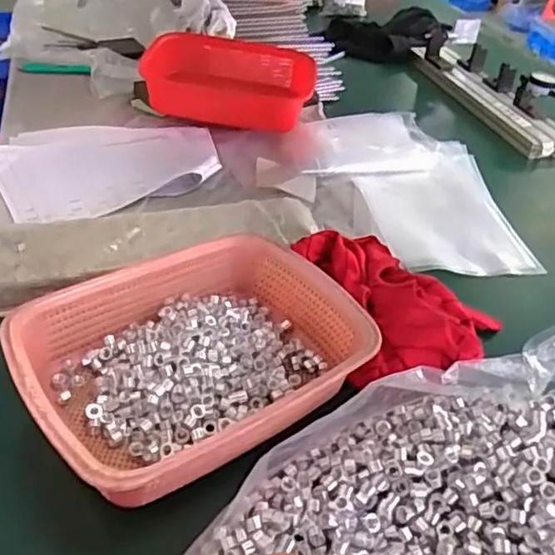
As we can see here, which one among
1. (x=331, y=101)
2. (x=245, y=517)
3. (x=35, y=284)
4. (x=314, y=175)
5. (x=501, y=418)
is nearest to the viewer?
(x=245, y=517)

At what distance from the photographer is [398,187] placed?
947mm

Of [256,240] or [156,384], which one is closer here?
[156,384]

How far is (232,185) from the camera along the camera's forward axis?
2.896ft

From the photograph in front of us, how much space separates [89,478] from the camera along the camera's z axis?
0.42 m

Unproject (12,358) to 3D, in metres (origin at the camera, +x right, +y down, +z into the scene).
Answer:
(-0.209, 0.063, 0.488)

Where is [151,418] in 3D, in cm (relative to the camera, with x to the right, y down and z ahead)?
(-10.6, 11.6, 52.1)

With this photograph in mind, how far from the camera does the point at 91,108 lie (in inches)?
43.31

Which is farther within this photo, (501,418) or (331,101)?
(331,101)

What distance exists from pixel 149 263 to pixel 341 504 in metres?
0.29

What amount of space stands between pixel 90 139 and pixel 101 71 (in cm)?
23.5

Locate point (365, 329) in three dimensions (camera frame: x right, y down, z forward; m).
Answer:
(0.081, 0.047, 0.573)

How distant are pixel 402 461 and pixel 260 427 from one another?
0.365 ft

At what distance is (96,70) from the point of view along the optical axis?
1103mm

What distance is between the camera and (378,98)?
1.34 meters

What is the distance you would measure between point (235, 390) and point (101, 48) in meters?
0.88

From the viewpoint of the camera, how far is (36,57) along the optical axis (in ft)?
3.87

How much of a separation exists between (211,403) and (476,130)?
2.890 ft

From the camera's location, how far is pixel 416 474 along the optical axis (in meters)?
0.48

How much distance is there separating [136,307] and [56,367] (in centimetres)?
9.5

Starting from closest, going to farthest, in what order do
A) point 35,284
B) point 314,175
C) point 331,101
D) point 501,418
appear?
1. point 501,418
2. point 35,284
3. point 314,175
4. point 331,101

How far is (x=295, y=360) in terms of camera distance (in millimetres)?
610
